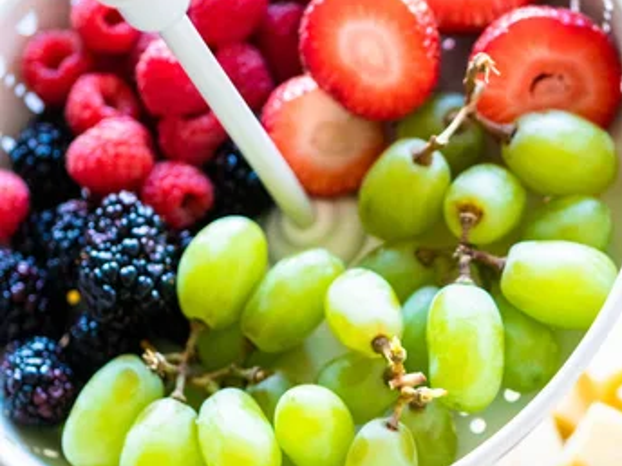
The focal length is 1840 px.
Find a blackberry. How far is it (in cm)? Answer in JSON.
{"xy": [127, 262], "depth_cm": 37.6}
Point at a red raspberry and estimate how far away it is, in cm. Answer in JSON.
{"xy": [226, 0], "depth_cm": 39.8}
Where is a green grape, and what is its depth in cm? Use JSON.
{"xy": [163, 463], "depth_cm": 36.4}
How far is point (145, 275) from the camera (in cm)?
37.7
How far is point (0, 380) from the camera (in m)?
0.39
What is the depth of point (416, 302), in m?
0.38
